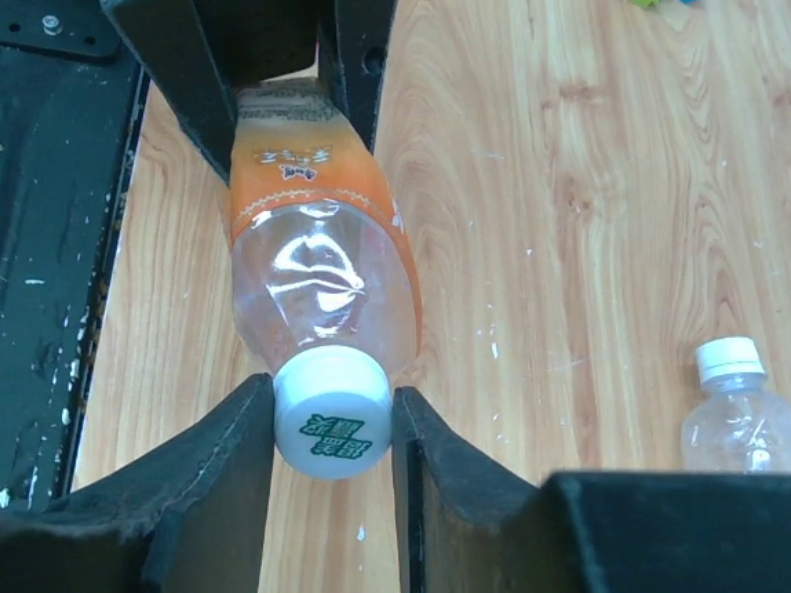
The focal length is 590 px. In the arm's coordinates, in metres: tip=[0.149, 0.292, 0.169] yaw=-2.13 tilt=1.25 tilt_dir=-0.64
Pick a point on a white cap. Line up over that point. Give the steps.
White cap: at (331, 388)
Going straight down, the gripper lands at: (332, 395)
Error right in the picture ≈ -0.003 m
Error up in the picture ≈ -0.002 m
Picture right, in the arm's axes = (cos(yaw), sin(yaw)) = (cos(-2.13), sin(-2.13)) = (-0.531, -0.848)
Picture up, in the arm's axes = (-sin(yaw), cos(yaw)) = (0.848, -0.531)
Move = error right × picture right + error up × picture up = -0.003 × (-0.531, -0.848) + (-0.002) × (0.848, -0.531) = (0.000, 0.004) m
New position = tip + move = (0.149, 0.292) + (0.000, 0.004) = (0.149, 0.296) m
Distance to move = √(0.000² + 0.004²) = 0.004 m
Lined up to begin with (within 0.02 m)? 0.004 < 0.02, so yes
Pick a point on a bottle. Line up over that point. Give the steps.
Bottle: at (327, 312)
Going straight down, the gripper lands at: (332, 395)
Error right in the picture ≈ -0.002 m
Error up in the picture ≈ 0.022 m
Picture right, in the arm's axes = (cos(yaw), sin(yaw)) = (cos(-2.13), sin(-2.13)) = (-0.531, -0.848)
Picture up, in the arm's axes = (-sin(yaw), cos(yaw)) = (0.848, -0.531)
Move = error right × picture right + error up × picture up = -0.002 × (-0.531, -0.848) + 0.022 × (0.848, -0.531) = (0.020, -0.010) m
New position = tip + move = (0.149, 0.292) + (0.020, -0.010) = (0.169, 0.282) m
Distance to move = √(0.020² + (-0.010)²) = 0.022 m
Lined up to begin with (within 0.02 m)? 0.022 ≥ 0.02, so no
